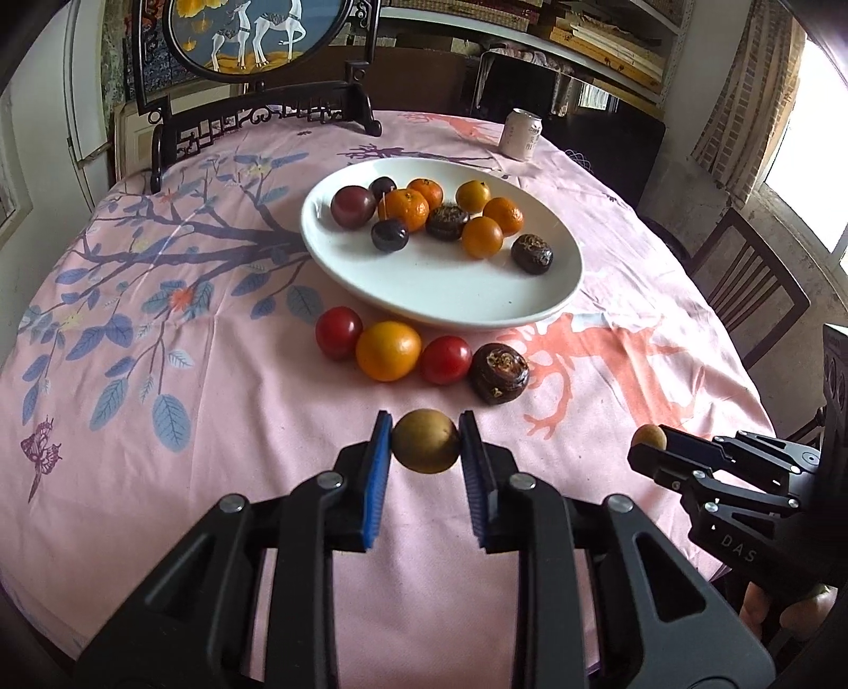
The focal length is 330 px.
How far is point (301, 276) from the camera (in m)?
0.24
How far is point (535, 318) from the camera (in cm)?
20.6
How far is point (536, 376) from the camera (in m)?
0.22
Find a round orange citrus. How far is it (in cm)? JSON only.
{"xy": [388, 351], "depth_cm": 18.2}
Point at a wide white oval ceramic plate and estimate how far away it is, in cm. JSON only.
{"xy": [424, 286], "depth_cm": 24.9}
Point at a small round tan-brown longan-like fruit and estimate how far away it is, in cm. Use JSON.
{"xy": [425, 441], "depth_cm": 10.6}
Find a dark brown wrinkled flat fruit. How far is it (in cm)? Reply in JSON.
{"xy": [500, 372], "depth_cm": 19.5}
